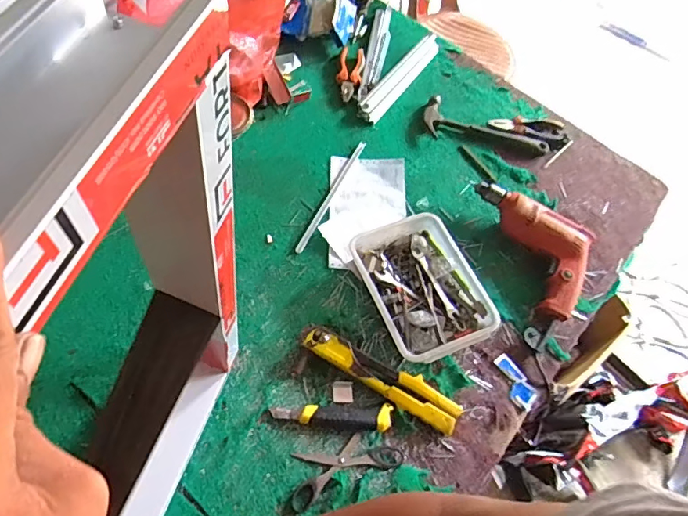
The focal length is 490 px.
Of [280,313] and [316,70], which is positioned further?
[316,70]

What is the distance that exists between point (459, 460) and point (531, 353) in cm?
20.8

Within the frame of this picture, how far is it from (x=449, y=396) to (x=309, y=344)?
22.4cm

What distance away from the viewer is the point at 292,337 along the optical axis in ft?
2.464

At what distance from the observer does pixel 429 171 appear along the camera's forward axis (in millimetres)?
950

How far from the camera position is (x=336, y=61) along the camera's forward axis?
102.7cm

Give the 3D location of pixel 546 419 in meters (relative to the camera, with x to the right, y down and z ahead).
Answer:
(0.545, 0.439, 1.416)

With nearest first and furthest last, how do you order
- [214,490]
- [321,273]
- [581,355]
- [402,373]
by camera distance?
1. [214,490]
2. [402,373]
3. [321,273]
4. [581,355]

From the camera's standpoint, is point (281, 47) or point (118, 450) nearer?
point (118, 450)

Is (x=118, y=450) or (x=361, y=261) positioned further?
(x=361, y=261)

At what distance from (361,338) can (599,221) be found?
1.658 ft

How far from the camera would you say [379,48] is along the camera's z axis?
3.495ft

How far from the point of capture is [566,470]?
1.340 m

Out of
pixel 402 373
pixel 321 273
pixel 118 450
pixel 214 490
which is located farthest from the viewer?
pixel 321 273

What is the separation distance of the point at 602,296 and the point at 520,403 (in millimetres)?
254

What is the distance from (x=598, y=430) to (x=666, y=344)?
1.711 ft

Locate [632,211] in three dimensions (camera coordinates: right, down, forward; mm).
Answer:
(527, -88, 973)

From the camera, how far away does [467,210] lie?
0.916m

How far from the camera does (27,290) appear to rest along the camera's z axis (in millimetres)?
155

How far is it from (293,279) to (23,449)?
66.4cm

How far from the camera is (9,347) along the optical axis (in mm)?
123

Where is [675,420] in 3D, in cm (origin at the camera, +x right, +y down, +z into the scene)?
(90.8, 45.1, 148.6)

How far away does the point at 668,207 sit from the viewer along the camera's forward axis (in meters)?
2.318
